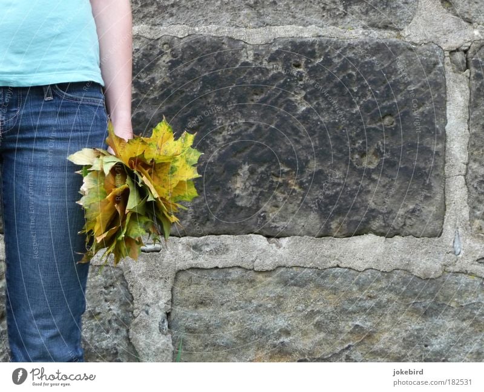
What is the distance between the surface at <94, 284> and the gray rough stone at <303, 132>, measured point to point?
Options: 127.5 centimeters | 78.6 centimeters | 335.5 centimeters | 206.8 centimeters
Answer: 78.6 centimeters
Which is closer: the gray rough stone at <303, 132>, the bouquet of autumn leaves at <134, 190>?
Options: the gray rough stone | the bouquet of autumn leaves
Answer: the bouquet of autumn leaves
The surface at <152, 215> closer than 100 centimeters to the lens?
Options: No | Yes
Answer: No
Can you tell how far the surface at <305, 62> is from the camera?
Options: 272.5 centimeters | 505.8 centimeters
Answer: 272.5 centimeters
